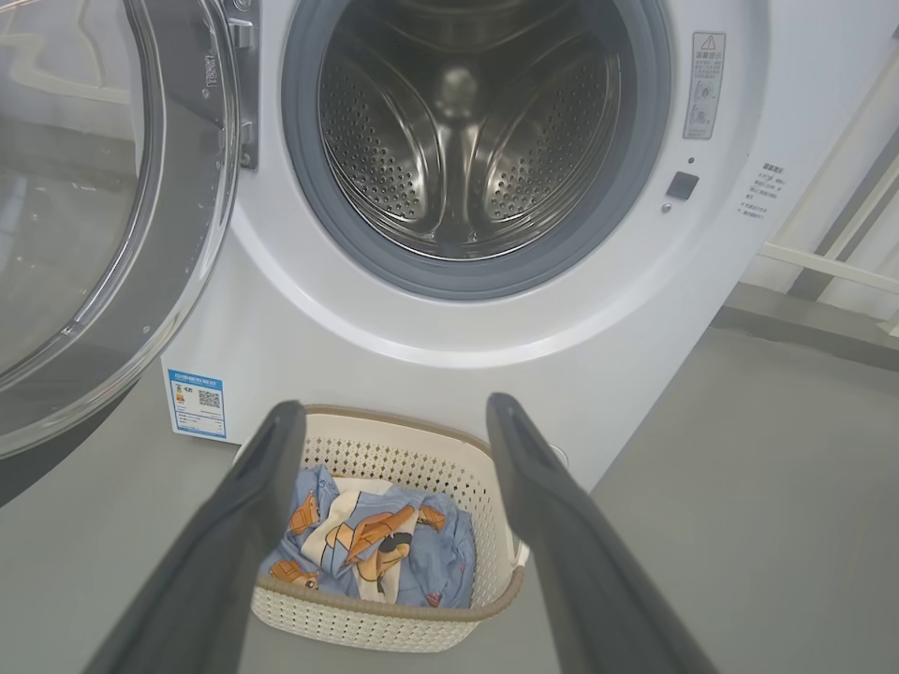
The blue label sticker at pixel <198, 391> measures 2.5 inches across.
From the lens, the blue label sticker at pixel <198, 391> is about 21.7 inches away.
